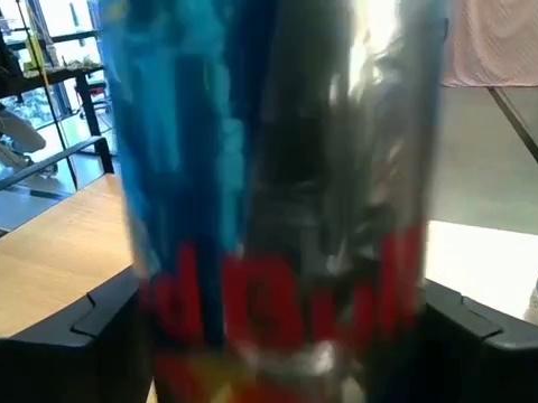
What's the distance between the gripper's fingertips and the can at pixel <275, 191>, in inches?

2.2 inches

